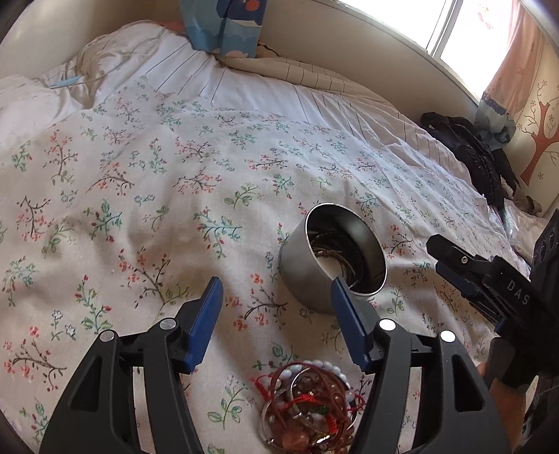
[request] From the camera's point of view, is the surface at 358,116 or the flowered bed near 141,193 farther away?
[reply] The surface at 358,116 is farther.
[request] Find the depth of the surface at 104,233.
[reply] About 159 mm.
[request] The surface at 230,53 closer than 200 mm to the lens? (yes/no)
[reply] No.
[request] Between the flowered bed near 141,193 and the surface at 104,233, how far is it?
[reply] Estimated: 71 mm.
